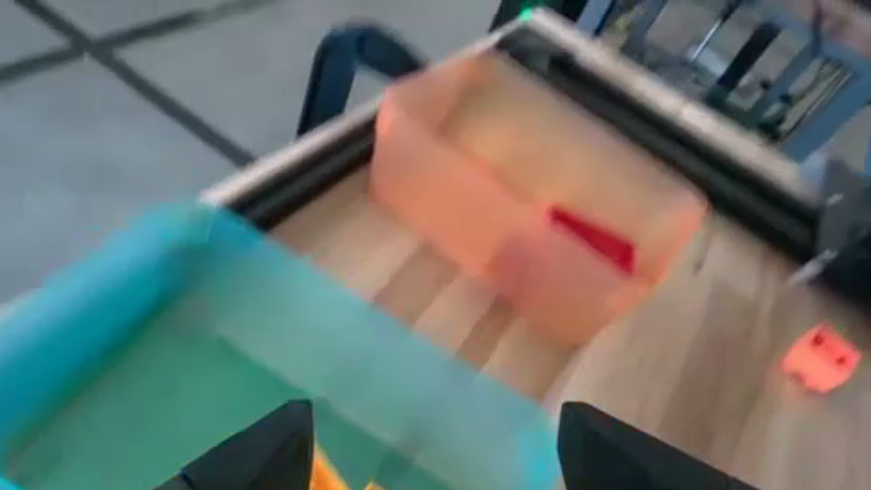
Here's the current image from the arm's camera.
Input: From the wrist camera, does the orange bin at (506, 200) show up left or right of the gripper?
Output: right
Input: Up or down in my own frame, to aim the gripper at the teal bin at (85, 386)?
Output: down
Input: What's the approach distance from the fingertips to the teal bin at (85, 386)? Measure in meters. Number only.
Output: 0.125
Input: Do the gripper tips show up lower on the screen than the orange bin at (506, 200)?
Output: yes
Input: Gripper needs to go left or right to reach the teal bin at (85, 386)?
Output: left
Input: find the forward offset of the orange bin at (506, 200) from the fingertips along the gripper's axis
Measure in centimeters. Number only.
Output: 21.8
